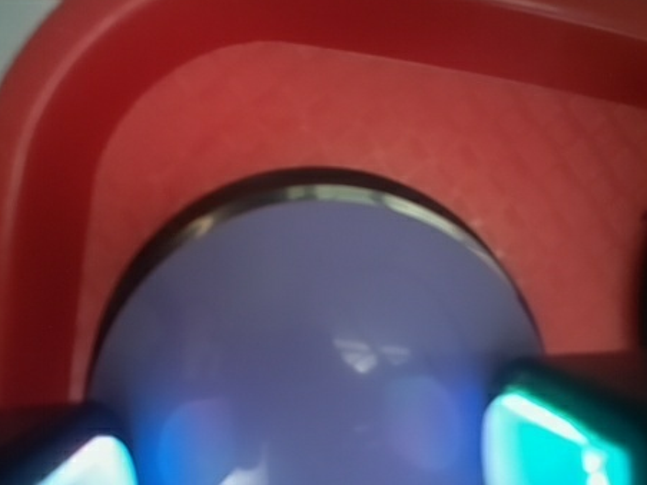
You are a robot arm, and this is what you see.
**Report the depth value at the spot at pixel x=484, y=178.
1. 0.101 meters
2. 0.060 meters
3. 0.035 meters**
1

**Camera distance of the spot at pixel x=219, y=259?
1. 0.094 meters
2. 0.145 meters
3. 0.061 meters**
3

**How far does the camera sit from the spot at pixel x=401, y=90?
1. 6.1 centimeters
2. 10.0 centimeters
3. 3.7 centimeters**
2

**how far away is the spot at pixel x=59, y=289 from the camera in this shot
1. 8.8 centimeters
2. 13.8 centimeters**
1

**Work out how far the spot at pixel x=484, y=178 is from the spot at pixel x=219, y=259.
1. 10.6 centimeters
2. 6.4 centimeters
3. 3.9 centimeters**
2

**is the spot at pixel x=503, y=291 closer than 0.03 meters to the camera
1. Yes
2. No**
2

